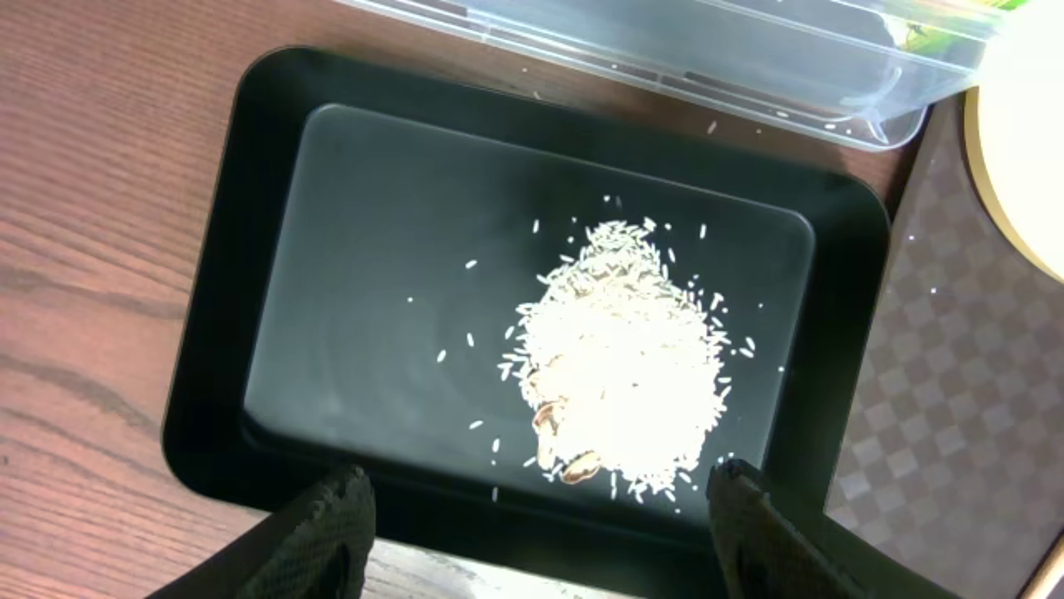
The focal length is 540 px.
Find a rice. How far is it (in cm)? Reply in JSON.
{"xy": [619, 350], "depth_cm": 25.3}
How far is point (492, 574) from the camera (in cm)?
25.9
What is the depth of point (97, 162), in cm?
25.6
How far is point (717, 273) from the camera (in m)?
0.254
